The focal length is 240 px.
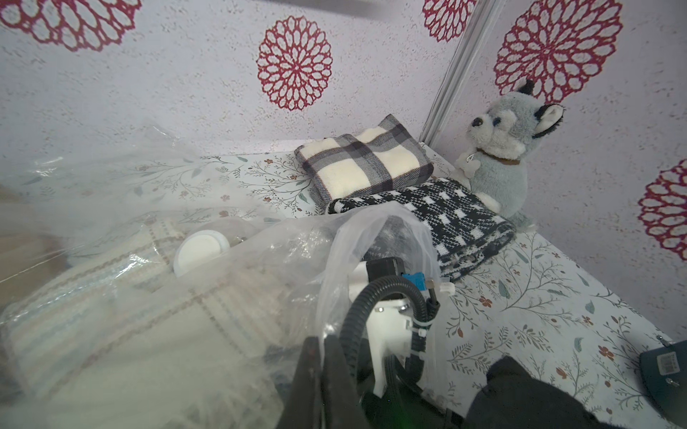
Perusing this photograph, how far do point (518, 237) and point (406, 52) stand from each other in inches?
18.20

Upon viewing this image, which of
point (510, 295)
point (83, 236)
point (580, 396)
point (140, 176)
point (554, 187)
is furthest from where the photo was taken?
point (554, 187)

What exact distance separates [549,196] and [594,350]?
12.18 inches

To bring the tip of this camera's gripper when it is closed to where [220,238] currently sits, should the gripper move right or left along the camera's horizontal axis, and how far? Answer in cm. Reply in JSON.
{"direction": "left", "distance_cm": 16.1}

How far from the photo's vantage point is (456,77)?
650mm

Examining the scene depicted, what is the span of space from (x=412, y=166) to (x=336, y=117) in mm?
241

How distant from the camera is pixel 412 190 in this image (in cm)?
42.6

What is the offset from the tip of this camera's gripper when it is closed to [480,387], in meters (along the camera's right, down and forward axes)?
(0.171, 0.134, 0.174)

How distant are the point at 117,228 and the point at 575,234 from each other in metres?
0.822

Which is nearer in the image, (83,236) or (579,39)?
(83,236)

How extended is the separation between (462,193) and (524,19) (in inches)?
16.02

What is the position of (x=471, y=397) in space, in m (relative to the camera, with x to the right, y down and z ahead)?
(0.156, 0.189, 0.261)

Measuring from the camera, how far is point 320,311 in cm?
10.6

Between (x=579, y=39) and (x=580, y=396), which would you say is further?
(x=579, y=39)

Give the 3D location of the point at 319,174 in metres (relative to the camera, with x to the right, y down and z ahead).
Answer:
(-0.016, -0.065, 0.438)

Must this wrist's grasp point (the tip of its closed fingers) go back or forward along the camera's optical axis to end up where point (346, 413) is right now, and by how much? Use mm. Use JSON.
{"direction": "back", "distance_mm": 34}

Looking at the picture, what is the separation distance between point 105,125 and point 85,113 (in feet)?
0.095

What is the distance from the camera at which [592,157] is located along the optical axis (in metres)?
0.453

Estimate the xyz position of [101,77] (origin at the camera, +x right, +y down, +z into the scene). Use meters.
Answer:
(-0.367, -0.206, 0.389)

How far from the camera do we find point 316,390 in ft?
0.230

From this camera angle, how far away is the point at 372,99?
0.625 metres

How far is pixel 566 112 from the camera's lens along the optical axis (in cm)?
47.7

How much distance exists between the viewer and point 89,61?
1.221ft

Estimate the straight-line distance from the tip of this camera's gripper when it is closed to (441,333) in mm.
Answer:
272

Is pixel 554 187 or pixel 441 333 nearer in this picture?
pixel 441 333

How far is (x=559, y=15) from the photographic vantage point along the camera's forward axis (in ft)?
1.523

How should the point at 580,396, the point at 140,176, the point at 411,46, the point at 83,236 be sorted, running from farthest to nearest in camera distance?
the point at 411,46, the point at 140,176, the point at 83,236, the point at 580,396
